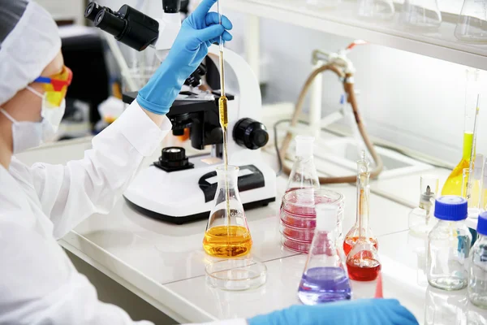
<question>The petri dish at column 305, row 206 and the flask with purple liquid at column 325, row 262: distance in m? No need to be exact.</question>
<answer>0.2</answer>
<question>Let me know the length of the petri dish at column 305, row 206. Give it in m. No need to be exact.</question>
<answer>0.1</answer>
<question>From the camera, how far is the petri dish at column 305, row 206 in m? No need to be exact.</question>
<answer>1.5</answer>
